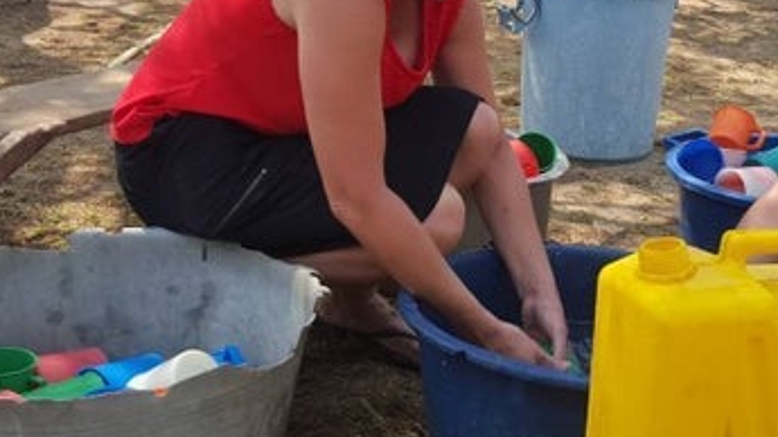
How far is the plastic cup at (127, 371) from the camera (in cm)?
199.6
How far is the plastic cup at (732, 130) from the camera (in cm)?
302.7
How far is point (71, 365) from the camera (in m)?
2.053
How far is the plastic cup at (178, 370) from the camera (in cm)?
189.3
